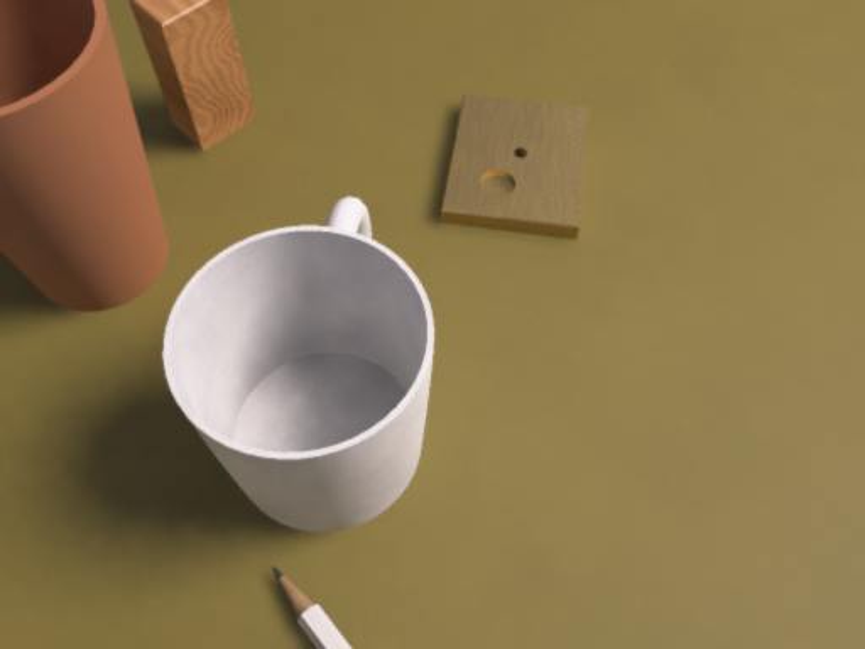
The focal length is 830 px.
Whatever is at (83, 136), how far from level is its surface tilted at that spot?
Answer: Approximately 84 deg
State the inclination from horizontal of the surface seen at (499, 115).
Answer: Approximately 0 deg
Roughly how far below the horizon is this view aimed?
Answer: Approximately 59 deg
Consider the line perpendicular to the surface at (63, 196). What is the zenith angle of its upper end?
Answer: Approximately 84 deg
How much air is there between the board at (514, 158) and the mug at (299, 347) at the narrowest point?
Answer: Approximately 4.7 centimeters
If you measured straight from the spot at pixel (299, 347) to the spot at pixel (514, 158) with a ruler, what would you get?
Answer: Approximately 12.2 centimeters
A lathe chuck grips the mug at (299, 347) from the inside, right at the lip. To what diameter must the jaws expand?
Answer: Approximately 6.9 centimeters
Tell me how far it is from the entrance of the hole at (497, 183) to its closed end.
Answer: Approximately 0.3 centimeters
